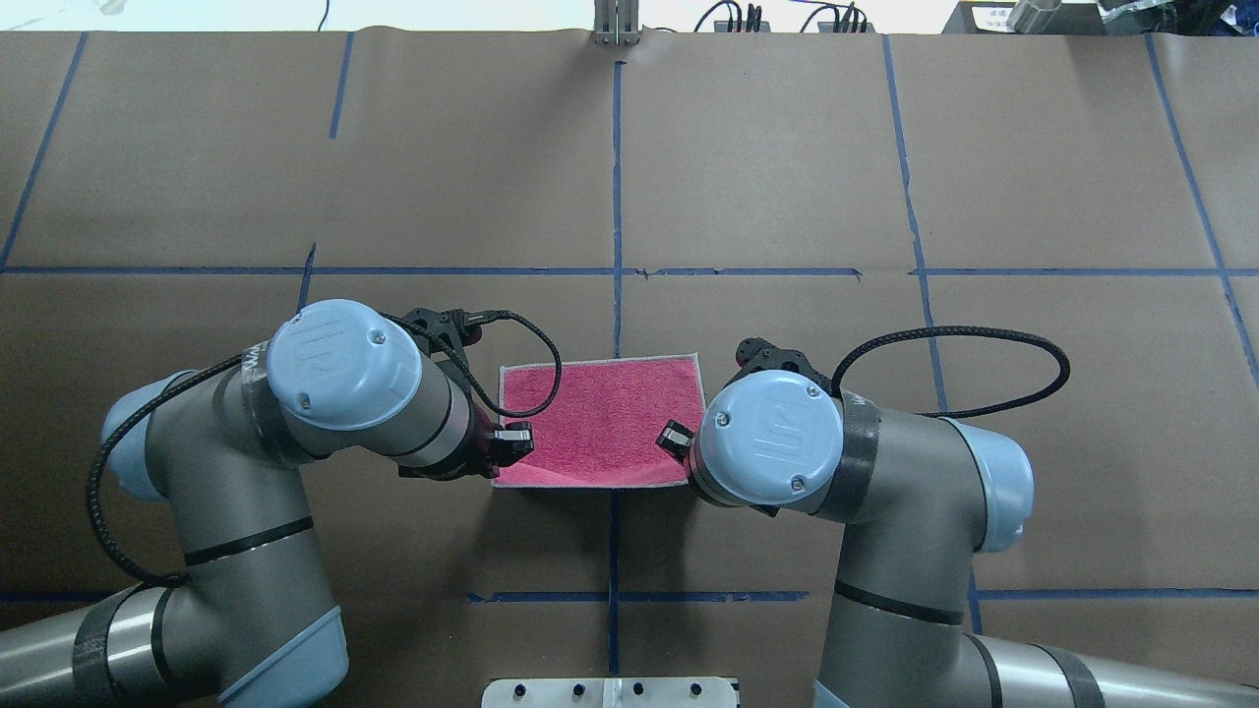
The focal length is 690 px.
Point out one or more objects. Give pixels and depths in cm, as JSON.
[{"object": "black flat box", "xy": [967, 18], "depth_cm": 110.8}, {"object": "aluminium frame post", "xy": [616, 22], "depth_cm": 98.9}, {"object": "silver metal cylinder", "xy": [1028, 17], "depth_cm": 107.8}]
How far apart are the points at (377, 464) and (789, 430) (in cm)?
57.6
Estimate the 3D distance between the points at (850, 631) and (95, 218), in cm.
104.4
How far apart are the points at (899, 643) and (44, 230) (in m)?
1.106
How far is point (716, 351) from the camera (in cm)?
85.7
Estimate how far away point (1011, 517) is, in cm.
39.7
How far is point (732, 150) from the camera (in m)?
0.971
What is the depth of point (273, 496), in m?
0.426
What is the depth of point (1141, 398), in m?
0.842
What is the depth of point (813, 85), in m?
1.012
